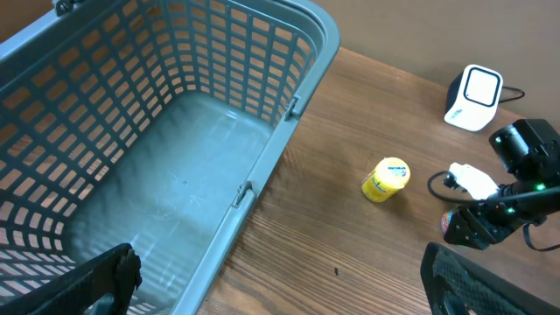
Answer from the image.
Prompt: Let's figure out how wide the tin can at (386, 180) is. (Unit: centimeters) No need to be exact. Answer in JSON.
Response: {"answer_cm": 5}

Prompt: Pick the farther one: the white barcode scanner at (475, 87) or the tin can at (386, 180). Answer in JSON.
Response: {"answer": "white barcode scanner"}

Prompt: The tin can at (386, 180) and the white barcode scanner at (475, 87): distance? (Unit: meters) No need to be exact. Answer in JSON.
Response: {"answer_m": 0.35}

